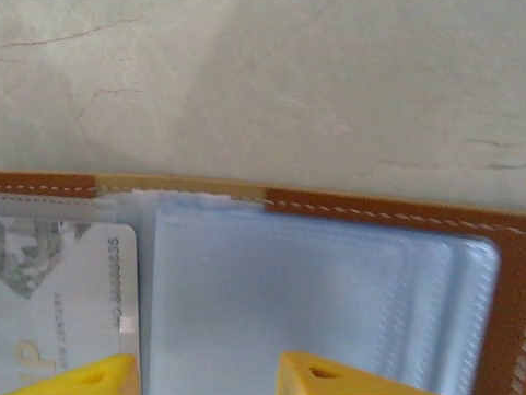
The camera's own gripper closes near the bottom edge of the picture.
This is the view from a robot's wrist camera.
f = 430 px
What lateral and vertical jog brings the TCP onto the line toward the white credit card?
1.7 inches left, 0.2 inches up

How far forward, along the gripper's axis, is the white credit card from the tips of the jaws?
About 1.0 inches

